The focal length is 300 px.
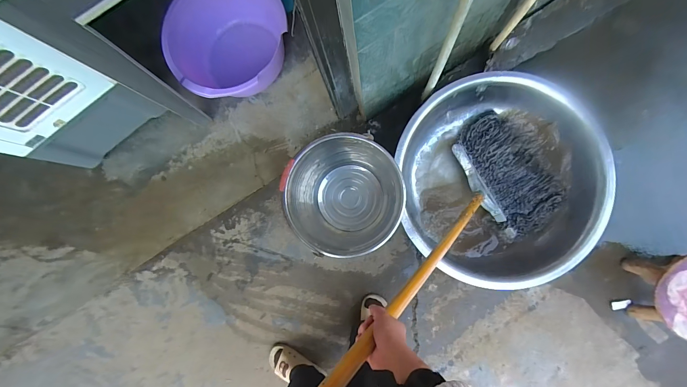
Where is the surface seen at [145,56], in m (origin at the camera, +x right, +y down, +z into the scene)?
(-0.536, -0.371, 0.813)

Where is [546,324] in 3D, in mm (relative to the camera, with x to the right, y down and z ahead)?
(701, 452, 1034)

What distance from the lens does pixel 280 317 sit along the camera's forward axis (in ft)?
3.60

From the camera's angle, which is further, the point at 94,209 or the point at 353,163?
the point at 94,209

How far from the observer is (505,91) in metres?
1.10

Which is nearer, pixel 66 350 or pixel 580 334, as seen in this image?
pixel 580 334

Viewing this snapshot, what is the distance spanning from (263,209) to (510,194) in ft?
2.83

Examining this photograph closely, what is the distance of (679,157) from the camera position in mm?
1068

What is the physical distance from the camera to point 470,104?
103.7cm

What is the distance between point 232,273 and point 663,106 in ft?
5.42

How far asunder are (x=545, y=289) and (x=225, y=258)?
1.15 m

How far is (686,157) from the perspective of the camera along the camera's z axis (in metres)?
1.07

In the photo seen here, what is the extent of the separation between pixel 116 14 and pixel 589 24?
5.060 feet

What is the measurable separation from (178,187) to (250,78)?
1.613 feet

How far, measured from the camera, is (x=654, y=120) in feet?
3.44

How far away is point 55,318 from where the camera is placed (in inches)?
44.93

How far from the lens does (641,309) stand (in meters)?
1.01

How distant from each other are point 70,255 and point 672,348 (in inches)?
87.12

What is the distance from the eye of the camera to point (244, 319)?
110.5cm

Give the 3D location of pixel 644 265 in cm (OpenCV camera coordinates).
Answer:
(100.8, 24.1, 100.2)

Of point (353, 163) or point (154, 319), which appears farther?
point (154, 319)
